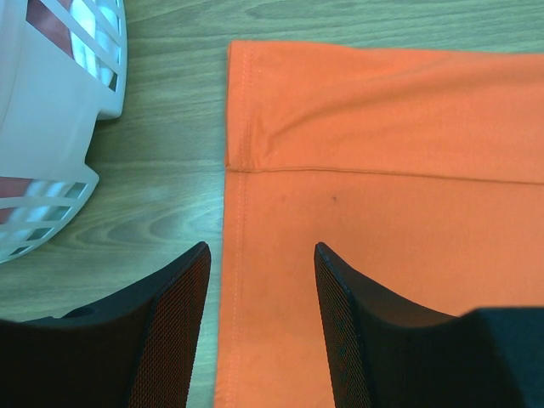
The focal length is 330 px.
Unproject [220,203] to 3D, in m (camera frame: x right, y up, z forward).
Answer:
(-0.044, 0.004, 0.271)

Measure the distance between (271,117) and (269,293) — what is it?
0.140m

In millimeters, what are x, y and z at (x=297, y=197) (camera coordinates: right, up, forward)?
(19, 8, 267)

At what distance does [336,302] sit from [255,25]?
25.1cm

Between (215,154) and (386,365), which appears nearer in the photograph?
(386,365)

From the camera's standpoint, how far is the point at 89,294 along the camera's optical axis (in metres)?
0.275

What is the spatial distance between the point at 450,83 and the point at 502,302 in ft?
0.580

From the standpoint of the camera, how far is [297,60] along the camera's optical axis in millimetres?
261

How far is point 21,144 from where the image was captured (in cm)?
16.6

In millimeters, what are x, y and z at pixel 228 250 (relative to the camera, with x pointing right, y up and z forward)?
(-37, -34, 269)

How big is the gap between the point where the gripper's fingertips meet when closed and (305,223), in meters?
0.122

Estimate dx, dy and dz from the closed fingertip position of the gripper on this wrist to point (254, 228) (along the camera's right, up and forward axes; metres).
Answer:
(-0.009, 0.003, 0.119)

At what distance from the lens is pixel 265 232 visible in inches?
10.54

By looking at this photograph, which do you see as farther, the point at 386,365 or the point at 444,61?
the point at 444,61

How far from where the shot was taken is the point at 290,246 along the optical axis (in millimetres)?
267

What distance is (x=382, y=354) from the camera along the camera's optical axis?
0.179ft

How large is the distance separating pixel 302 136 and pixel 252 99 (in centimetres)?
4.8

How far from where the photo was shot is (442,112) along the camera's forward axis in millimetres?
260

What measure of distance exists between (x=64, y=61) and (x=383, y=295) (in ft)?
0.659

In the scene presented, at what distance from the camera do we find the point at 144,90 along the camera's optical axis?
10.78 inches

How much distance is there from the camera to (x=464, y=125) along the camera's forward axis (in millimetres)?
259

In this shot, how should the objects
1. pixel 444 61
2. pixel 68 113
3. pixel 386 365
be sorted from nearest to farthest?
1. pixel 386 365
2. pixel 68 113
3. pixel 444 61

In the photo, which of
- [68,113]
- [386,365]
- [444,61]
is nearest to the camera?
[386,365]

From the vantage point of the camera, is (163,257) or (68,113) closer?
(68,113)

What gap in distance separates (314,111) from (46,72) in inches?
6.88

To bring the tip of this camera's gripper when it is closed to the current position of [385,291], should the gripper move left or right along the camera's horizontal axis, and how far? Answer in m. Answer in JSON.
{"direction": "right", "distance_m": 0.036}

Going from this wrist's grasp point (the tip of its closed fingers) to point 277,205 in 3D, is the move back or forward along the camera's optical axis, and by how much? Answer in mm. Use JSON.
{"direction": "forward", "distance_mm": 118}
